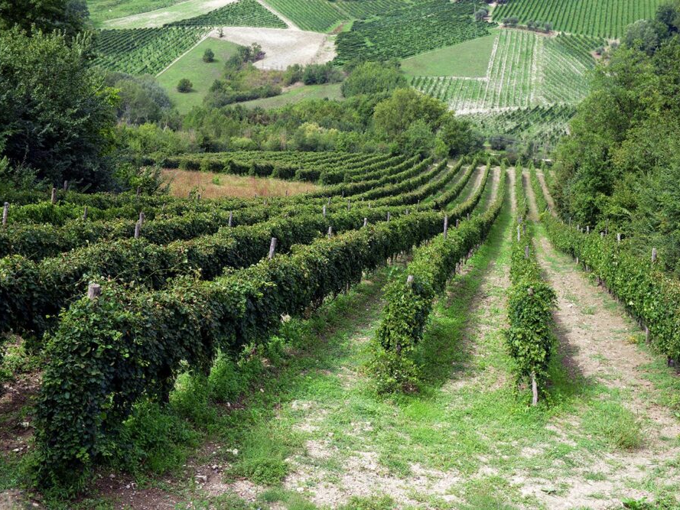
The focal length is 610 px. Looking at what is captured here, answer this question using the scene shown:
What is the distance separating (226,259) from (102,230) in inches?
144

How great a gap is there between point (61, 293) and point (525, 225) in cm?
4721

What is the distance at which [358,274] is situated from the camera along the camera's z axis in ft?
71.9

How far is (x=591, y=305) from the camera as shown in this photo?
2393 cm

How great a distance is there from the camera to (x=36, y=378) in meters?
11.4

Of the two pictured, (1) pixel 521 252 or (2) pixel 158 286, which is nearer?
(2) pixel 158 286

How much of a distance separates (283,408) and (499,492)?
14.7ft

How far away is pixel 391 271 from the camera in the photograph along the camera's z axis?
2591 centimetres

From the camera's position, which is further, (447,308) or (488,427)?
(447,308)

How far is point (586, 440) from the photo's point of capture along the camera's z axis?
11.6 metres

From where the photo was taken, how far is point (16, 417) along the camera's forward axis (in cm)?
983

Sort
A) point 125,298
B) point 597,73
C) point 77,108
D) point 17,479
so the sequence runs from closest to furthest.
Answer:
1. point 17,479
2. point 125,298
3. point 77,108
4. point 597,73

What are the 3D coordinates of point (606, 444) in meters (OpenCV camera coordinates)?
(4.97, 3.54, 11.41)

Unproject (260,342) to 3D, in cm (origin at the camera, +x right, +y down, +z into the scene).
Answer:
(-178, 197, 1374)

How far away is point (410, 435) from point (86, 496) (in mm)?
5684

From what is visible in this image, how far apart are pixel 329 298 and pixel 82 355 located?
12.3m

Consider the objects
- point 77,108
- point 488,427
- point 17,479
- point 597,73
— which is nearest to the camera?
point 17,479

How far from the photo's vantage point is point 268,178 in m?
67.0

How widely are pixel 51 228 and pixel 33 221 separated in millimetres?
3794

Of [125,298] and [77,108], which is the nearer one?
[125,298]

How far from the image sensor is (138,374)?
370 inches

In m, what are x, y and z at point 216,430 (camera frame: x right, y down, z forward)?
(-2.15, 3.04, 10.66)

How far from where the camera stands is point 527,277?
680 inches
